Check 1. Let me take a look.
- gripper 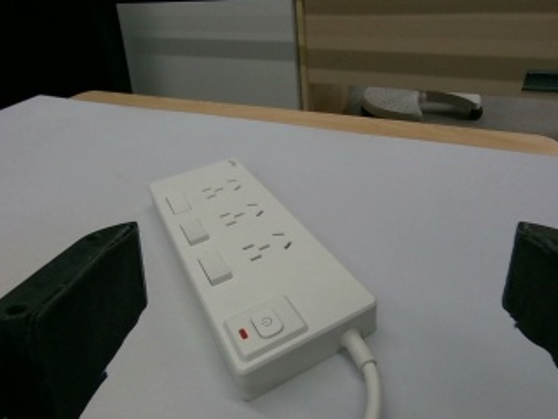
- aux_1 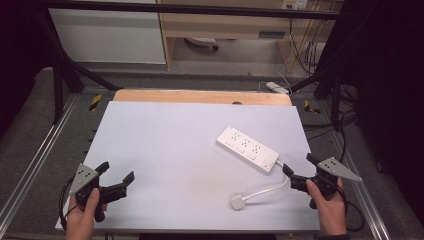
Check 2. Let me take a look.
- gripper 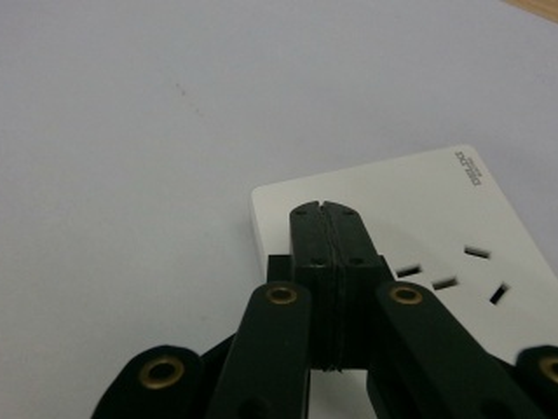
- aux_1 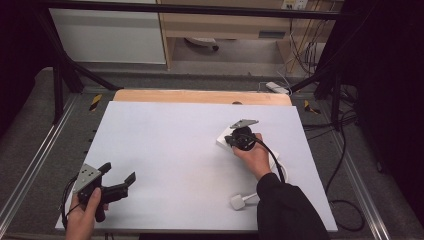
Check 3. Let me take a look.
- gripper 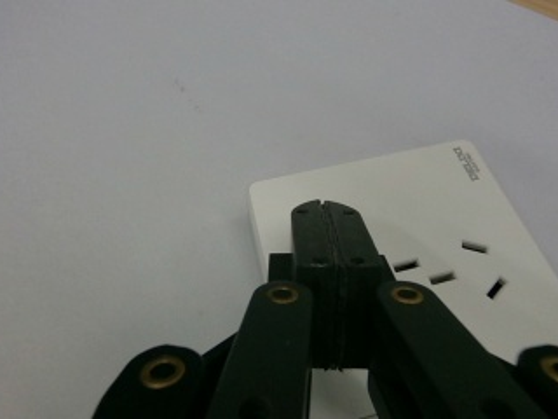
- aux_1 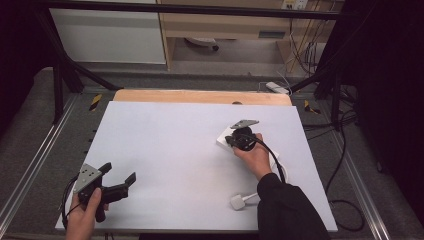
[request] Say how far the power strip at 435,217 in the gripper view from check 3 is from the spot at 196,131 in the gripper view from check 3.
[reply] 0.111 m
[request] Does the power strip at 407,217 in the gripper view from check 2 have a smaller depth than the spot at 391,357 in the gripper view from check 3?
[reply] No
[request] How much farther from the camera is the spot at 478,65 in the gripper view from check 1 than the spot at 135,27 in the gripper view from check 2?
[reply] 1.049 m
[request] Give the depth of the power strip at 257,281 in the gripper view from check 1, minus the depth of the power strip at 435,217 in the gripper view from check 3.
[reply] 0.108 m
